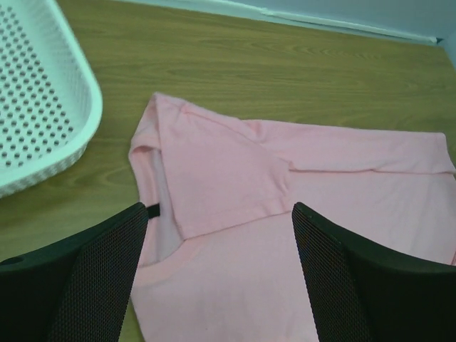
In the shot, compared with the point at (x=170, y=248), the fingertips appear higher.
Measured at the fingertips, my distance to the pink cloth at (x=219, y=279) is 22.8 cm.
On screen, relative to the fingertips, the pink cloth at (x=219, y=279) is lower.
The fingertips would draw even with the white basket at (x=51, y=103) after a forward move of 21.2 cm.
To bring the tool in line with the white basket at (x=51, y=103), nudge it left.
